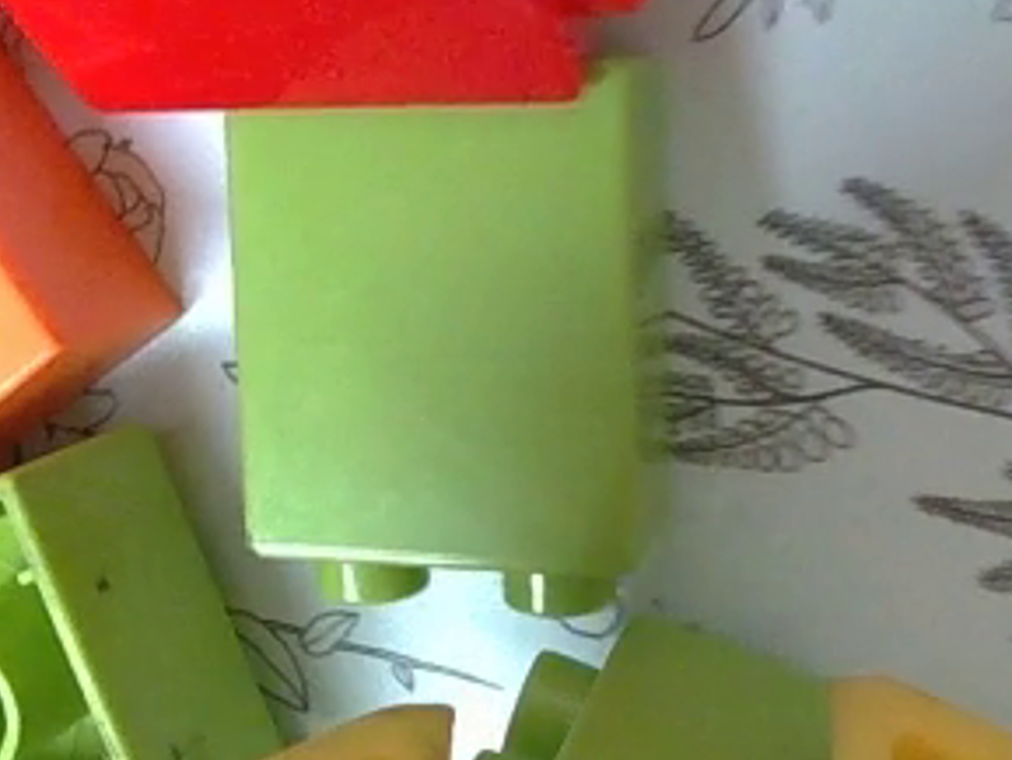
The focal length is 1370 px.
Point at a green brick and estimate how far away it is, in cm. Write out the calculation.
Location: (442, 264)
Edges: (441, 111), (445, 567)
Size in the image = √((445 - 441)² + (567 - 111)²) = 456 px
Actual size ≈ 3.4 cm
Depth = focal length × actual size / size in the image = 1370 × 3.4 / 456 = 10.2 cm
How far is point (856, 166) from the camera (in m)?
0.11
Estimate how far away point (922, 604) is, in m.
0.11
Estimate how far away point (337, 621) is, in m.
0.12
